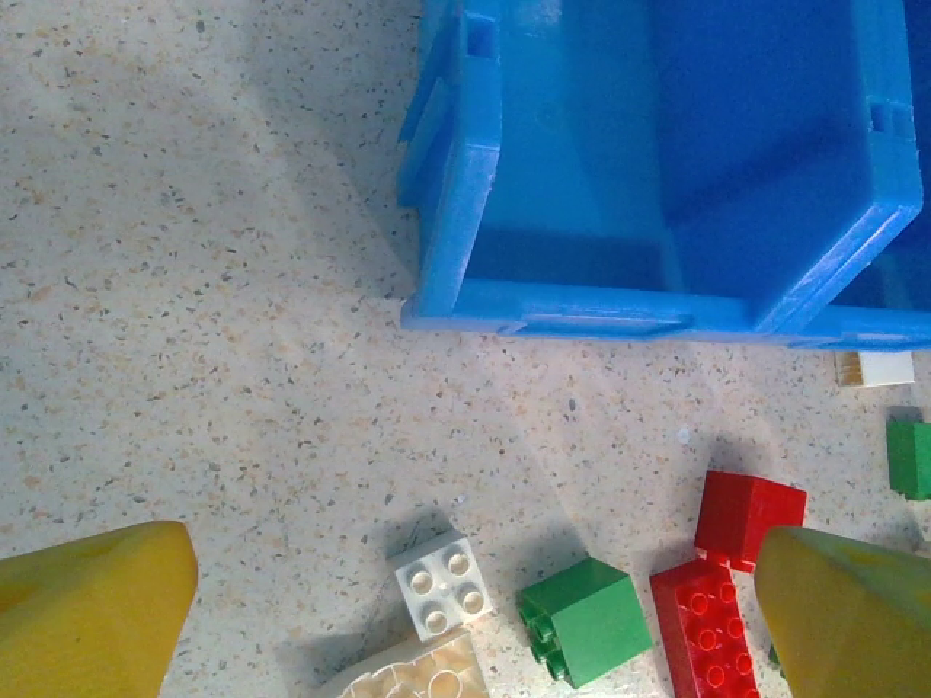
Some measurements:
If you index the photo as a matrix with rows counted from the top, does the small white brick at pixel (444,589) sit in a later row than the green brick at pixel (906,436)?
Yes.
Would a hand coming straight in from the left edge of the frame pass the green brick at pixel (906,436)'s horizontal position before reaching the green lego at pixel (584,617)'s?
No.
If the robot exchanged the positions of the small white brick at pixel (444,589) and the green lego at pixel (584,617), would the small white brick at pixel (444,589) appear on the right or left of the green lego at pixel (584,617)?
Right.
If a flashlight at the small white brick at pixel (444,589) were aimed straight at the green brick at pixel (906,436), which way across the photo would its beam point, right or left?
Right.
